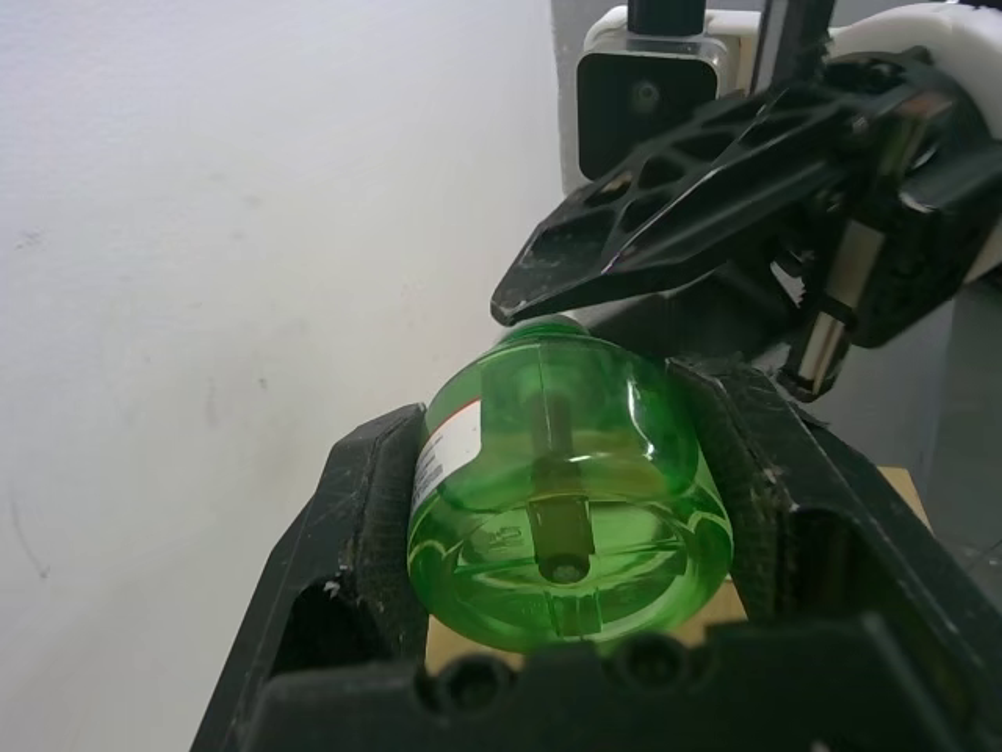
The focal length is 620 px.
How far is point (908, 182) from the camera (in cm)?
10.6
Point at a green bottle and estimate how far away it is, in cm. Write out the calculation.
Position in the image: (569, 517)
Edges: (413, 508), (703, 459)
Size in the image = sqrt((703 - 413)^2 + (508 - 459)^2) = 294 px
Real size ≈ 3.9 cm
Distance from the camera = focal length * real size / size in the image = 620 * 3.9 / 294 = 8.2 cm
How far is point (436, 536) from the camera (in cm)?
7.8
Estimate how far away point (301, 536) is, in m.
0.07
